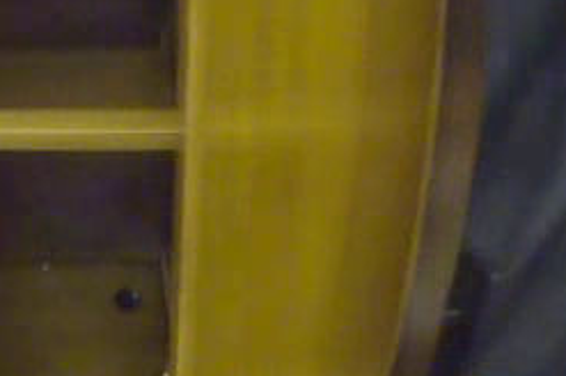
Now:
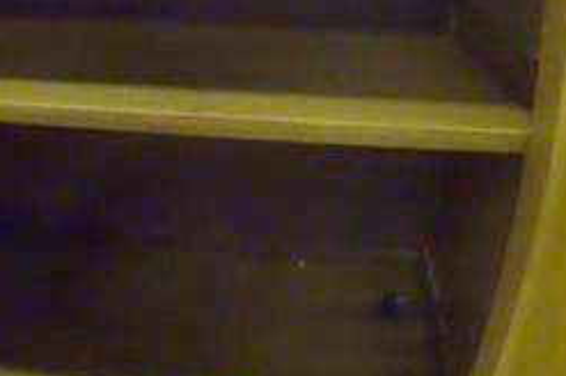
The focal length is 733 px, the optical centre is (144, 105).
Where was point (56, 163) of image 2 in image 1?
out of view
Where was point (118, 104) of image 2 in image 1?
out of view
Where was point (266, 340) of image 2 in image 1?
[22, 333]
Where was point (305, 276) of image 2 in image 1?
[59, 274]
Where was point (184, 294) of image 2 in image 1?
out of view
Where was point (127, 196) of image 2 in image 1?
out of view
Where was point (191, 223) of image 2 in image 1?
out of view
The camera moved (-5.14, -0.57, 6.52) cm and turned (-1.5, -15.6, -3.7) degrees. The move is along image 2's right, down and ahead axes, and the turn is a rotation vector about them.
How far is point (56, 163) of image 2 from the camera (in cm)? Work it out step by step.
Same point in image 1: out of view, so can't triangulate
Depth by eye ~ 73.0 cm
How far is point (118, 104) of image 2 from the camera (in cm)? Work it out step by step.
Same point in image 1: out of view, so can't triangulate
Depth by eye ~ 36.1 cm
